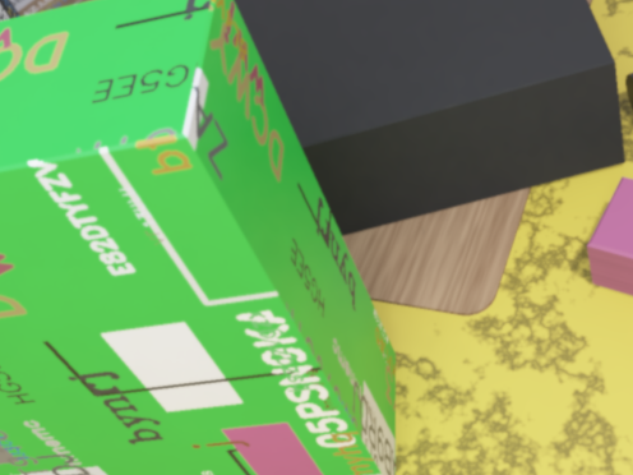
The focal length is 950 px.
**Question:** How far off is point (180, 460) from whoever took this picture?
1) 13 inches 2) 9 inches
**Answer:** 1

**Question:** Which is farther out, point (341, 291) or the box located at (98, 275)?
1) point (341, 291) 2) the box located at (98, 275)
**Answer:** 1

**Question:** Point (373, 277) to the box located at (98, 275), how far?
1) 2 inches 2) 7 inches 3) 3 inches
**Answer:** 2

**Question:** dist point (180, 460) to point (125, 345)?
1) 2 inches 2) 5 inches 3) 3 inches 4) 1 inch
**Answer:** 3

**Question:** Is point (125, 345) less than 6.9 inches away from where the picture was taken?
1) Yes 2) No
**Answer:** 2

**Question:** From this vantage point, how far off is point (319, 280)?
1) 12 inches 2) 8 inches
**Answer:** 1

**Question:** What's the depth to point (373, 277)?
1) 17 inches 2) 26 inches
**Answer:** 1

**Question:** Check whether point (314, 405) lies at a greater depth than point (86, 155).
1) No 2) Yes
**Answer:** 2

